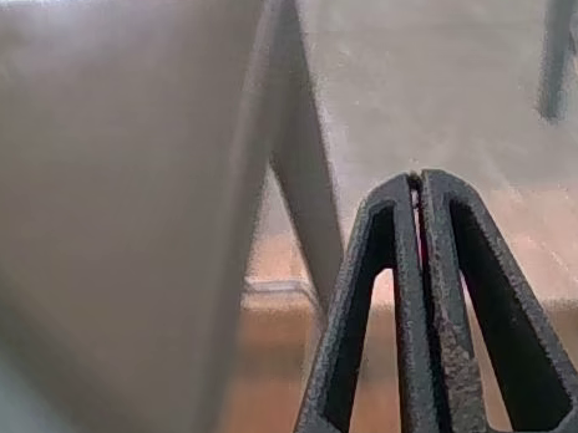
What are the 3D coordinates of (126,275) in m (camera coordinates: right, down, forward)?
(-0.078, 0.029, 0.396)

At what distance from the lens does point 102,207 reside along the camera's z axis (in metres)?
0.429

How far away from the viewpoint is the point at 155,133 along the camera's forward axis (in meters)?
0.464

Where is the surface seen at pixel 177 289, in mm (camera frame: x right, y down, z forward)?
(-52, 35, 387)

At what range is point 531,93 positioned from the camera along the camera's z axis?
4.309 feet

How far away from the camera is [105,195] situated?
43.5 cm

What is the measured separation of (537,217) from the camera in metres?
1.137

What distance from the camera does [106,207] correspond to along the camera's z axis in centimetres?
42.9

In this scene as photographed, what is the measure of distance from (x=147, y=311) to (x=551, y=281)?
807 mm

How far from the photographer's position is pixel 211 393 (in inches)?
14.43

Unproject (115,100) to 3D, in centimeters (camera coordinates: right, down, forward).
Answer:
(-10.2, -7.0, 49.0)

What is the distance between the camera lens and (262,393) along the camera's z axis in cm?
101.9

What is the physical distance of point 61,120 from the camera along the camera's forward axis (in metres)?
0.485
